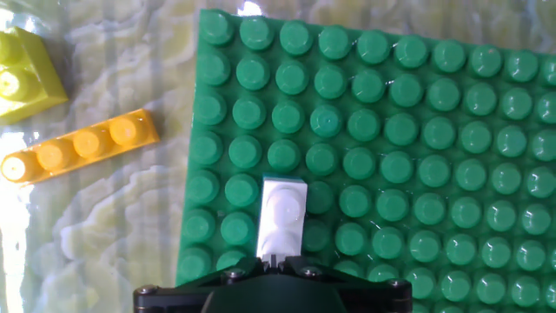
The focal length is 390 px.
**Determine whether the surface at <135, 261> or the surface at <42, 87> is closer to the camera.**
The surface at <42, 87>.

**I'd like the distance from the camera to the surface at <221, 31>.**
About 11.9 inches.

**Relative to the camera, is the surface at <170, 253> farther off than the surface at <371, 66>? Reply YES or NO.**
YES.

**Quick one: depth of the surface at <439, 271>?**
About 13.1 inches.

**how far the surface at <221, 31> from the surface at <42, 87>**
About 6.1 inches.

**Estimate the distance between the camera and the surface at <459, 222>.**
About 12.8 inches.

